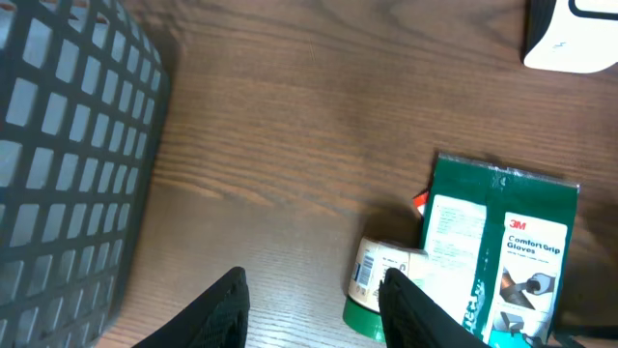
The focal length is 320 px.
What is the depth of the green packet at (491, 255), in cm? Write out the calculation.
True size: about 13.5 cm
Opposite edges: (421, 240), (562, 270)
Apparent size = sqrt((562 - 421)^2 + (270 - 240)^2) = 144 px
Distance from the camera = focal length * true size / apparent size = 320 * 13.5 / 144 = 30.0 cm
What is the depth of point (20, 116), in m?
0.180
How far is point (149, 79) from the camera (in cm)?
30.9
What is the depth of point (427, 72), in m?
0.360
